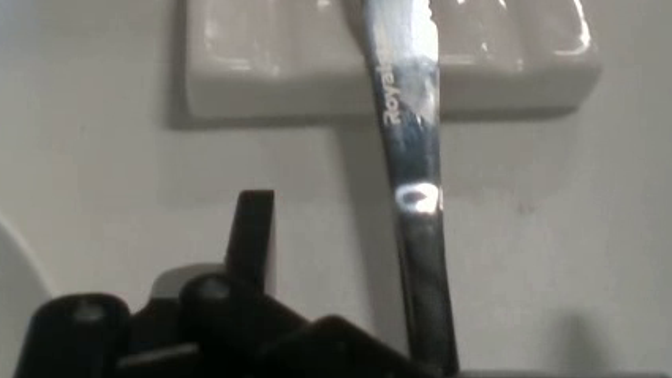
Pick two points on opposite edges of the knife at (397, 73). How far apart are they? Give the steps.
Actual span: about 1.6 cm
Edges: (372, 76), (438, 69)
Span in the image = sqrt((438 - 372)^2 + (76 - 69)^2) = 66 px
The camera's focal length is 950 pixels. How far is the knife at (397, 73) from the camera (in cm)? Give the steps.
Depth = focal length * actual span / span in the image = 950 * 1.6 / 66 = 23.0 cm
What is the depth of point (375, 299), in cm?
22.5
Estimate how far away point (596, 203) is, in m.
0.241
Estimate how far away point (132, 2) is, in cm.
25.5
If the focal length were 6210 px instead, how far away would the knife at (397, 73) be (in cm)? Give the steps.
Depth = focal length * actual span / span in the image = 6210 * 1.6 / 66 = 150.5 cm
